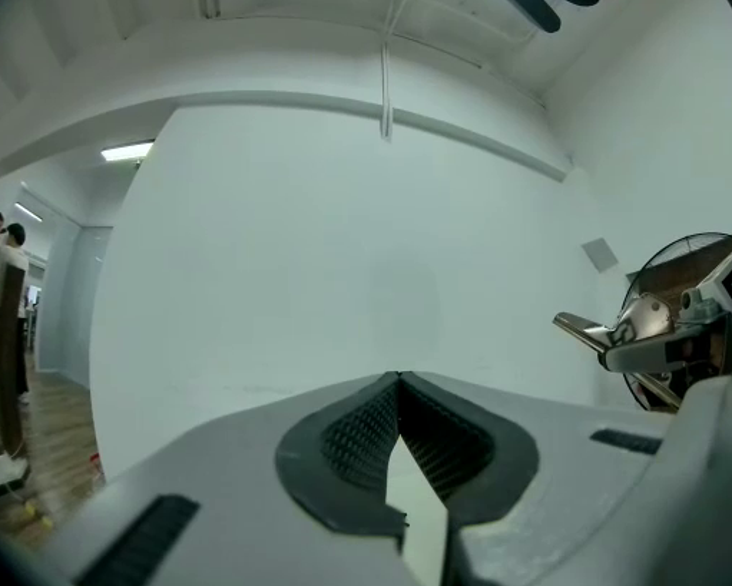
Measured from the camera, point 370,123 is 0.769 m away.
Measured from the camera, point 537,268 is 0.772 m away.
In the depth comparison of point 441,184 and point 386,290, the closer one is point 386,290.
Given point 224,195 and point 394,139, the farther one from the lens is point 394,139.
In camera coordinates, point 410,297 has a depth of 0.657 m.
